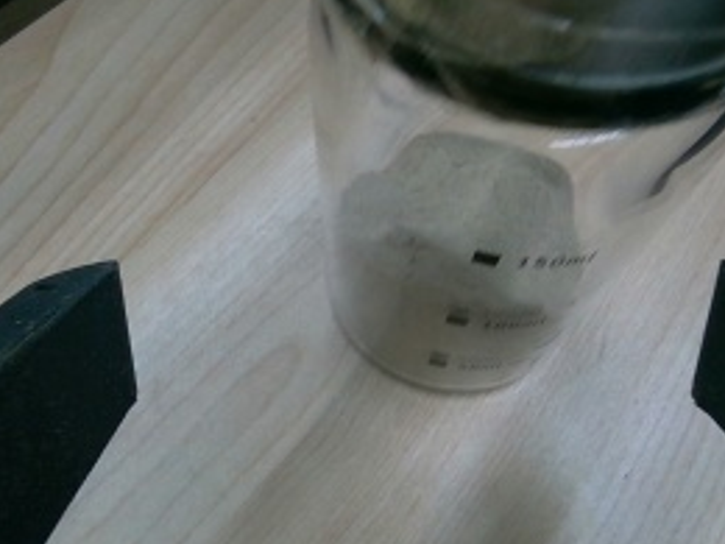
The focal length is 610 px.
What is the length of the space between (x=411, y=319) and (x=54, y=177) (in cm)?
11.1

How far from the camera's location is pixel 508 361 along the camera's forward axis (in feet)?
0.39

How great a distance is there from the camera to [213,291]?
14.8 cm

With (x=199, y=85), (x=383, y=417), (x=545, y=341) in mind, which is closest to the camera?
(x=545, y=341)

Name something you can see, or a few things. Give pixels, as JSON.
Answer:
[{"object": "glass jar", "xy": [469, 227]}]

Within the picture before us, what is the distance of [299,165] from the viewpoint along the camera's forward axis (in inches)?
6.48

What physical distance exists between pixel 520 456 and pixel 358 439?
0.04 m

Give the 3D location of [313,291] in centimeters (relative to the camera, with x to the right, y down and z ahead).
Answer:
(-1.2, 0.5, 14.8)

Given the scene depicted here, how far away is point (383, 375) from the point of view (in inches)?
5.49

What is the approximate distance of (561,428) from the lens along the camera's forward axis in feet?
0.44

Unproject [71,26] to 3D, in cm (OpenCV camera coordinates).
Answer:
(-8.9, -7.5, 18.6)

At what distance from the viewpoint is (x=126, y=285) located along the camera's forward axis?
0.485ft

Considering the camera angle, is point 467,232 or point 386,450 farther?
point 386,450

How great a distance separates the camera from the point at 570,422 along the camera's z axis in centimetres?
13.5

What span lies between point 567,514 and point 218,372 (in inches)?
3.24

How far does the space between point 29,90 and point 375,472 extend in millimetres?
144

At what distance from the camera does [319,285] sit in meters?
0.15

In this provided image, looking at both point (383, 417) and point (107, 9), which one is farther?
point (107, 9)
